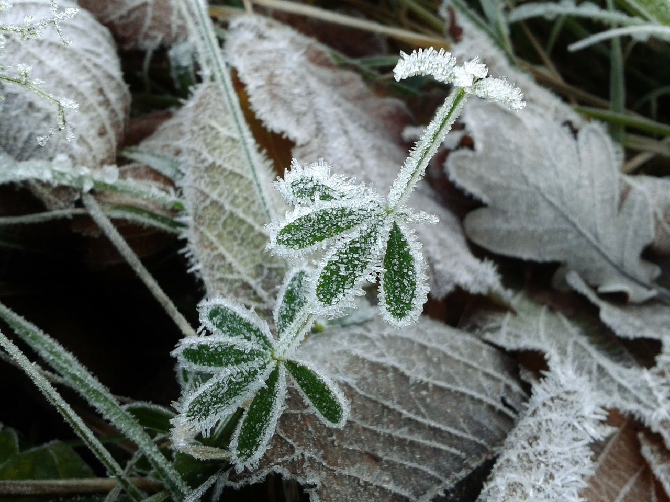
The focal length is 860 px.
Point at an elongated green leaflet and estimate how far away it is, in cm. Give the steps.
Pixel: (260, 420)
Endpoints: (237, 470), (282, 365)
Size in pixels = √((282 - 237)² + (470 - 365)²) = 114 px
Actual size ≈ 1.5 cm
Depth = focal length × actual size / size in pixels = 860 × 1.5 / 114 = 11.3 cm
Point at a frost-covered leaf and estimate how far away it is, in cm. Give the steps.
Pixel: (345, 134)
Endpoints: (238, 19), (492, 288)
Size in pixels = √((492 - 238)² + (288 - 19)²) = 370 px
Actual size ≈ 6.6 cm
Depth = focal length × actual size / size in pixels = 860 × 6.6 / 370 = 15.3 cm
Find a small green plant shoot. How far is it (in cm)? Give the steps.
Pixel: (323, 288)
Endpoints: (186, 449), (478, 61)
Size in pixels = √((478 - 186)² + (449 - 61)²) = 486 px
Actual size ≈ 5.8 cm
Depth = focal length × actual size / size in pixels = 860 × 5.8 / 486 = 10.3 cm
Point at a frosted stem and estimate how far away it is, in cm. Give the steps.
Pixel: (135, 263)
Endpoints: (83, 195), (191, 335)
Size in pixels = √((191 - 83)² + (335 - 195)²) = 177 px
Actual size ≈ 2.8 cm
Depth = focal length × actual size / size in pixels = 860 × 2.8 / 177 = 13.6 cm
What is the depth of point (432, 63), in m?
0.100
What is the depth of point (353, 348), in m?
0.129
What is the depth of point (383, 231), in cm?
10.2
